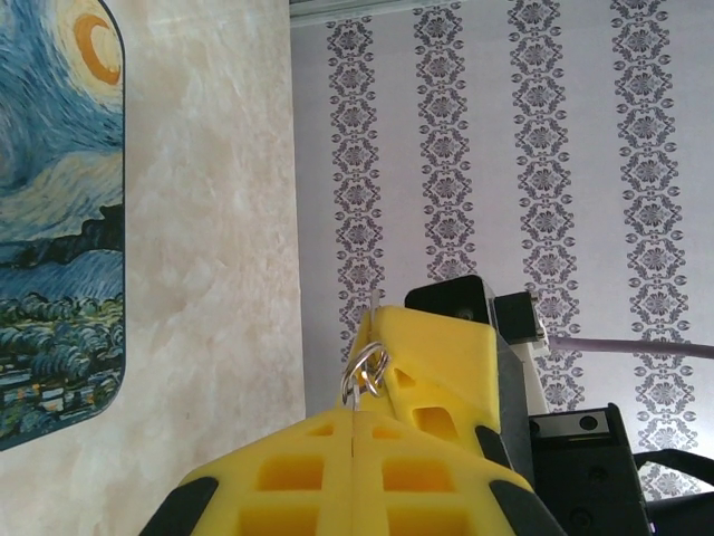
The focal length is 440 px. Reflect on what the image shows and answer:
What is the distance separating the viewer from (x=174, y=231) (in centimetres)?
30.2

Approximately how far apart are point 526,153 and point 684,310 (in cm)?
29.5

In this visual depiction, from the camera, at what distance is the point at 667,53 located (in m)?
0.586

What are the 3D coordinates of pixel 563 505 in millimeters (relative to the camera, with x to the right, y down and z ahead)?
(68, 74, 138)

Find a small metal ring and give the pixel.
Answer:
(366,374)

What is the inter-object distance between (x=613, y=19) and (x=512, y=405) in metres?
0.690

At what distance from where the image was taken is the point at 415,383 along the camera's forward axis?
0.368 feet

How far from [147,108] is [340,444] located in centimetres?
27.6

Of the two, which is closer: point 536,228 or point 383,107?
point 536,228

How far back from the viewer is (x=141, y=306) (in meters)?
0.263

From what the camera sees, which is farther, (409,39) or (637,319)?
(409,39)

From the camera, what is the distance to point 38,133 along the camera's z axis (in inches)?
4.38

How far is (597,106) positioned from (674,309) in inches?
11.55

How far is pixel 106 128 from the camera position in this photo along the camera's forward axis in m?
0.136

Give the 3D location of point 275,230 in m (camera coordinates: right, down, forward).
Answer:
(-0.085, -0.047, 0.504)

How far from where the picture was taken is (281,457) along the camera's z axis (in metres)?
0.071

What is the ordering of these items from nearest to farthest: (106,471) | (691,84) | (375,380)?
1. (375,380)
2. (106,471)
3. (691,84)

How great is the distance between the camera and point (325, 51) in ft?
2.223
